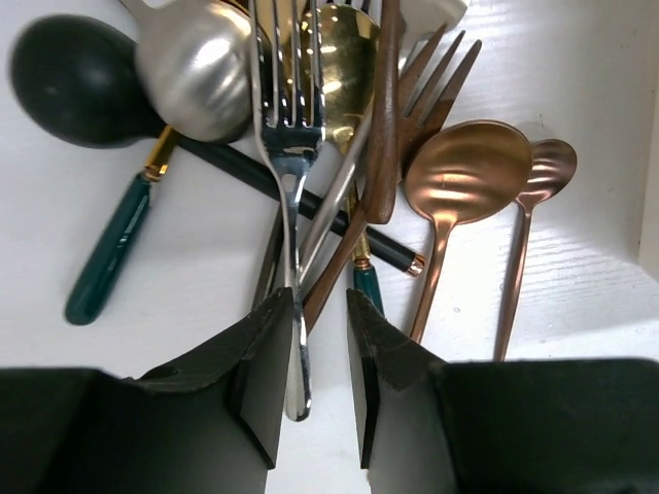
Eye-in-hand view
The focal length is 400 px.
Question: is pixel (183, 97) behind pixel (142, 274) depth-wise
Answer: No.

Question: Please determine whether pixel (266, 276) is closer to the camera than pixel (237, 129).
Answer: No.

Question: Pixel (237, 129) from pixel (125, 157), distance? I need it in centimeters.
Answer: 5

Question: Pixel (125, 157) is less than 6.8 cm from camera, true?
Answer: No.

Question: camera to pixel (446, 328) distance pls
I need it in centimeters.
Answer: 20

Question: From where this photo was taken, how far away is pixel (217, 208)? I need it in centimeters.
Answer: 18

